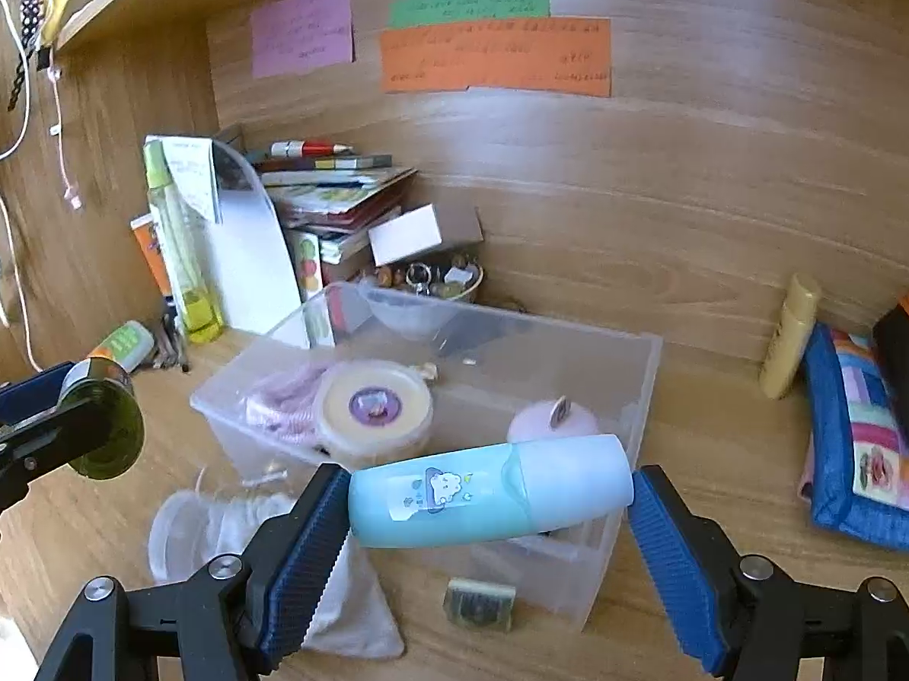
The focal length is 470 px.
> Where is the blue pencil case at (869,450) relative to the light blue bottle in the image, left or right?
Right
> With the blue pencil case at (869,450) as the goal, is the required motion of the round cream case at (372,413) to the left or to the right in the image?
Right
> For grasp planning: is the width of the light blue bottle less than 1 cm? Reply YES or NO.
NO
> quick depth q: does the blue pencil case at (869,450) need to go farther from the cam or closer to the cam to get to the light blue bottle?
Closer
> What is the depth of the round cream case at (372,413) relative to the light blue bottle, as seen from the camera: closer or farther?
Farther
